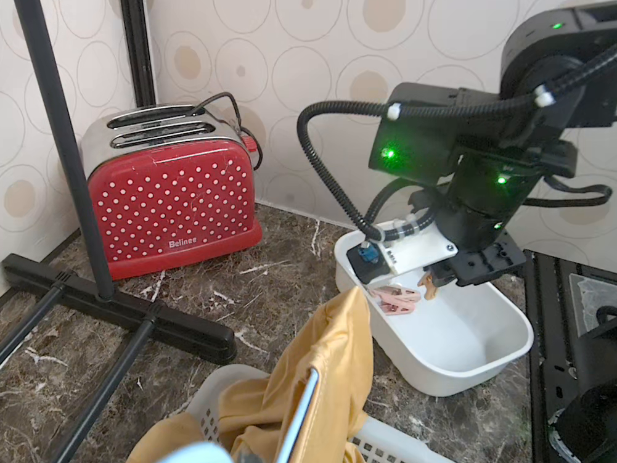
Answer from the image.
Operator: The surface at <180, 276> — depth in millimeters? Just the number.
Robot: 633
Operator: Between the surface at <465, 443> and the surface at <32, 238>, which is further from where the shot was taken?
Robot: surface at <32, 238>
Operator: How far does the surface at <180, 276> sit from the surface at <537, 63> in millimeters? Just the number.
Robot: 508
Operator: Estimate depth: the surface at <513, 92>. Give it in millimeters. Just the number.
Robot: 318
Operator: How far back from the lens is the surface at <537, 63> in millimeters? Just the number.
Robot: 303
